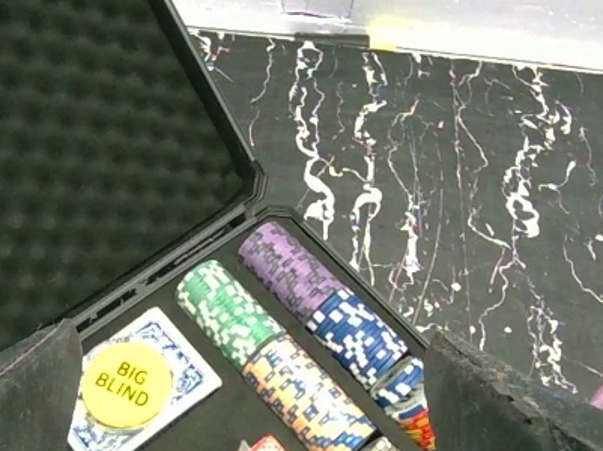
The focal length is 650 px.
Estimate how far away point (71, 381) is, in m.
0.145
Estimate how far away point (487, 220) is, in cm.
53.0
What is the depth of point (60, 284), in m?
0.420
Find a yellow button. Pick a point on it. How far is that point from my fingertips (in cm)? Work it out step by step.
Where the fingertips would meet: pixel (246, 344), depth ≈ 14.9 cm
Yellow button: pixel (125, 388), depth ≈ 36.7 cm
Forward = object depth - fingertip depth = 36.7 - 14.9 = 21.8 cm
Right of the fingertips ≈ -7.2 cm
Down from the fingertips ≈ 5.1 cm
Total distance = √(forward² + right² + down²) = √(21.8² + (-7.2)² + 5.1²) = 23.5 cm
